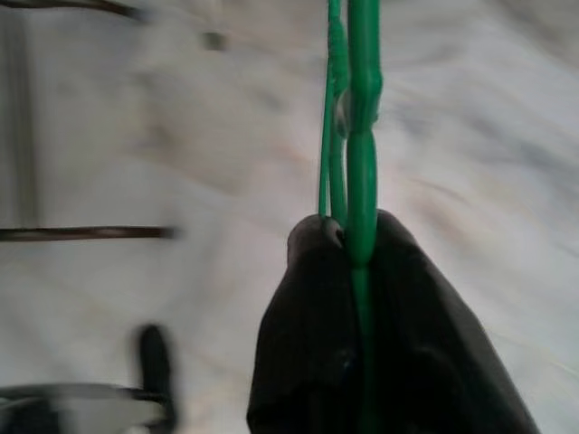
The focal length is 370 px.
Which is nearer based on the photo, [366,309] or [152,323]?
[366,309]

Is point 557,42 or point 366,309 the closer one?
point 366,309

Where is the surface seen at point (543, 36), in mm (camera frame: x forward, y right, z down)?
(757, 524, -368)

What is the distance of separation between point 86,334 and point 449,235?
0.721 metres

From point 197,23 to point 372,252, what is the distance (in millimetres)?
858

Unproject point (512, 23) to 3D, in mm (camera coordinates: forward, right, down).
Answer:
(761, 464, -398)

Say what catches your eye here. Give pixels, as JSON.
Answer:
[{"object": "thin green hanger", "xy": [362, 136]}]

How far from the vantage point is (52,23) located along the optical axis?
809 millimetres

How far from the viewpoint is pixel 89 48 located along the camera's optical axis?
79.6 centimetres

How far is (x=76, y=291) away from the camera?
0.745 metres

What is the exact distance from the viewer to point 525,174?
0.697 meters

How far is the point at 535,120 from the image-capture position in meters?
0.730

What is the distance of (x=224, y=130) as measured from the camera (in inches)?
29.62

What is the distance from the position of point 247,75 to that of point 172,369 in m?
0.592

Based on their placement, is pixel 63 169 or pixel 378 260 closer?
pixel 378 260

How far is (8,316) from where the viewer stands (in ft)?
2.480

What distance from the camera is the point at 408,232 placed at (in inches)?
2.83

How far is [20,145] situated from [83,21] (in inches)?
12.05
